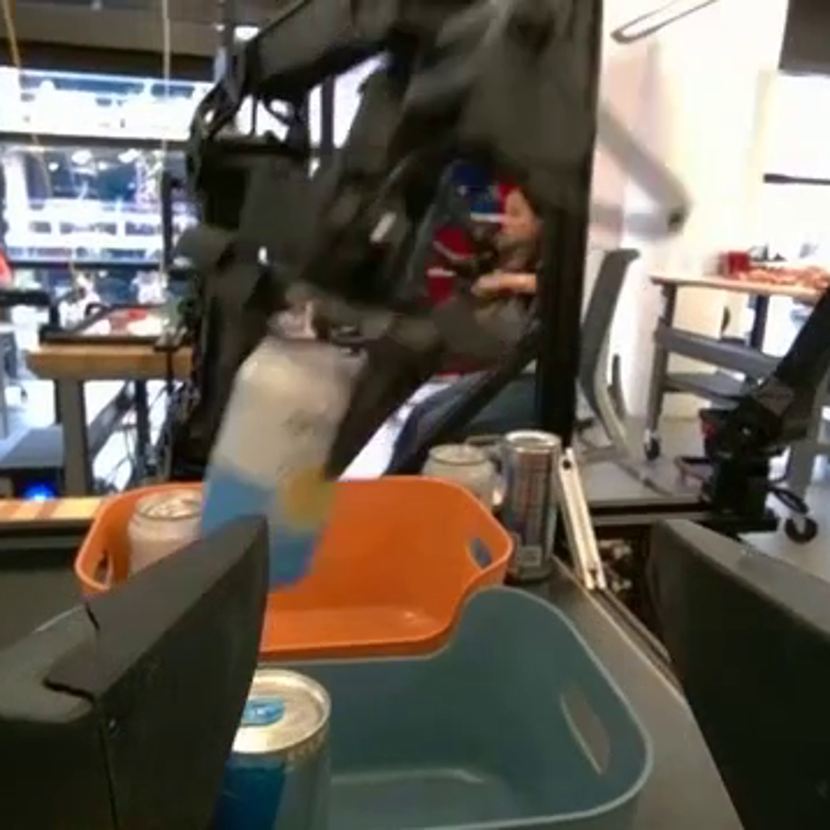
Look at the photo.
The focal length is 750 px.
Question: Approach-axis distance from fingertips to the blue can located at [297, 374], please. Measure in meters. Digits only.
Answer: 0.243

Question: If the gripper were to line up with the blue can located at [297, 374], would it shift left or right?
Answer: left

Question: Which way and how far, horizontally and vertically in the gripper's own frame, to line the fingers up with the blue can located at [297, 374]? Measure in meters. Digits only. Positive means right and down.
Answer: -0.056, 0.043

